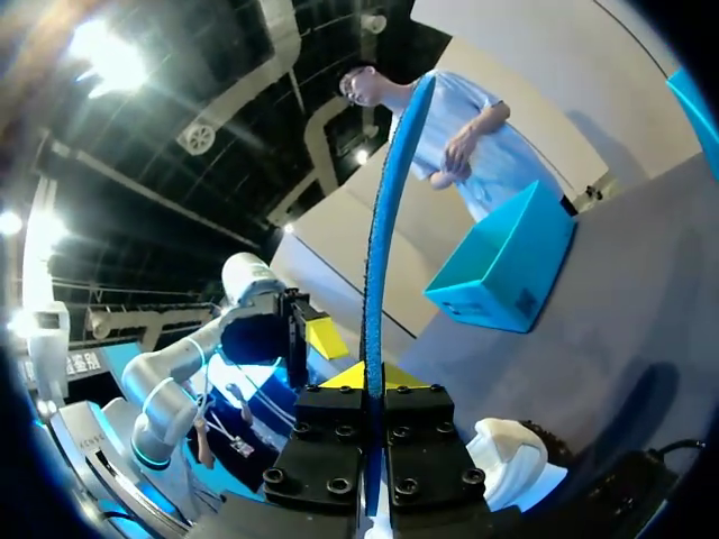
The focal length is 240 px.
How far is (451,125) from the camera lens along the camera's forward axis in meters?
0.80

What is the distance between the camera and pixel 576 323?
255 mm

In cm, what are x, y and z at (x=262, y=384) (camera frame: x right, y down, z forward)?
(-91.0, 86.9, 159.9)

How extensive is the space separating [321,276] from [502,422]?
1.85 meters

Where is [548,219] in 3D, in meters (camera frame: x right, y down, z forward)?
(0.361, -0.118, 0.387)

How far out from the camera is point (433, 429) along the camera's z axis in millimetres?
64

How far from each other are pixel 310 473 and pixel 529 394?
0.34m

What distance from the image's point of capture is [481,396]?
0.35 meters

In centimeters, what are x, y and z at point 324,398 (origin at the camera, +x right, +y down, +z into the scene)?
(-1.7, 3.9, 6.8)

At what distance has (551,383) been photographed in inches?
9.13

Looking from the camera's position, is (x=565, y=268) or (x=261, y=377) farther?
(x=261, y=377)

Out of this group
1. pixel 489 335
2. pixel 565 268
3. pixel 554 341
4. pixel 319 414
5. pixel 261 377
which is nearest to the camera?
pixel 319 414

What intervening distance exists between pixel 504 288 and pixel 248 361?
0.40 meters

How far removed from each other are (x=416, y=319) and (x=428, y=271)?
17.60 inches

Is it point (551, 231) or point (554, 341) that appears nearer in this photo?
point (554, 341)

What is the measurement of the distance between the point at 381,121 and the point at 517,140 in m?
5.06

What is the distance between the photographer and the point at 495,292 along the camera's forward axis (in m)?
0.36

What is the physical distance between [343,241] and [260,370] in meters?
1.27

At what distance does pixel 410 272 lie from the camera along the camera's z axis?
2.01 m

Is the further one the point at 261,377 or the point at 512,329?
the point at 261,377

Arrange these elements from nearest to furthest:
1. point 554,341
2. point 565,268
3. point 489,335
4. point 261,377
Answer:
point 554,341, point 565,268, point 489,335, point 261,377

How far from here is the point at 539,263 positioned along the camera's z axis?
0.37 meters

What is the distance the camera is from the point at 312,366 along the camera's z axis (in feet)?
6.70
